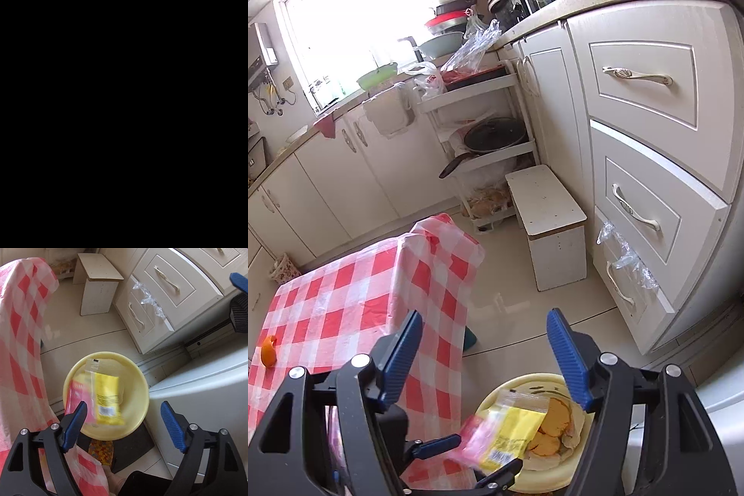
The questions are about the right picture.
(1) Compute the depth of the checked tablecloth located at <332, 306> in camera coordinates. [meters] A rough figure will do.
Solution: 0.36
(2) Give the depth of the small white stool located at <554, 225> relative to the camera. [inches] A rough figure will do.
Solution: 24
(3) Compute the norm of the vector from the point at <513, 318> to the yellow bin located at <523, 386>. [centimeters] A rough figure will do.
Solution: 35
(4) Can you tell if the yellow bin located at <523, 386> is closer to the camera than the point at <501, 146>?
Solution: Yes.
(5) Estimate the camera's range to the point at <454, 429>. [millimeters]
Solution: 353
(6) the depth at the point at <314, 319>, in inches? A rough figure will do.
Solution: 14
